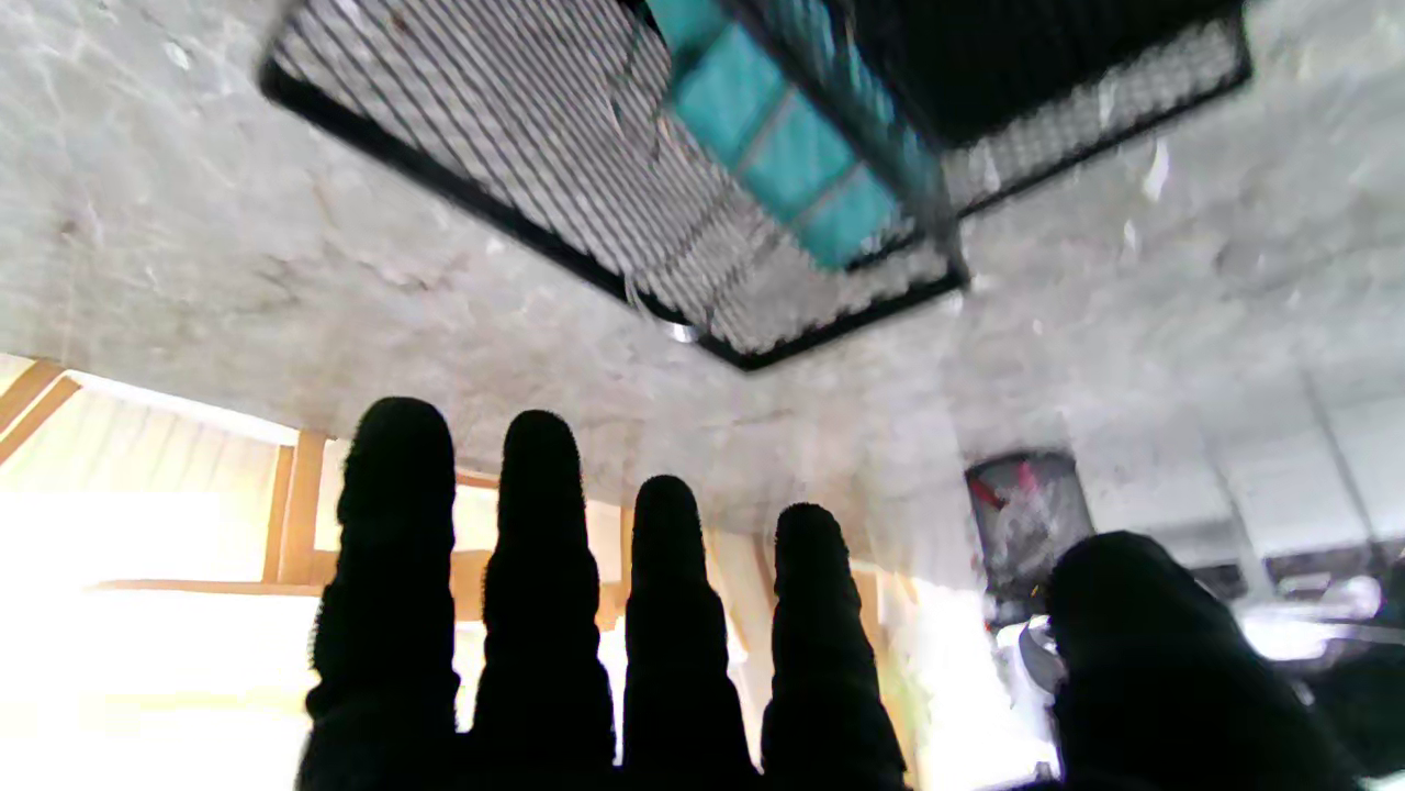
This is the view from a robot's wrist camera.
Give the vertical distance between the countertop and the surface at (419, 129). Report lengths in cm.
0.0cm.
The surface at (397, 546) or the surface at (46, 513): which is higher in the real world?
The surface at (397, 546).
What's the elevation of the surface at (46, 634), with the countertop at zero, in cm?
14.1cm.
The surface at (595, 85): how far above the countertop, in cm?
0.0cm.
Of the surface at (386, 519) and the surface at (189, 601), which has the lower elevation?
The surface at (189, 601).
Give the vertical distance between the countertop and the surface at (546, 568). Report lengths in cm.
14.6cm.
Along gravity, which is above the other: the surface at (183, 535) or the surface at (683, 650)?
The surface at (683, 650).
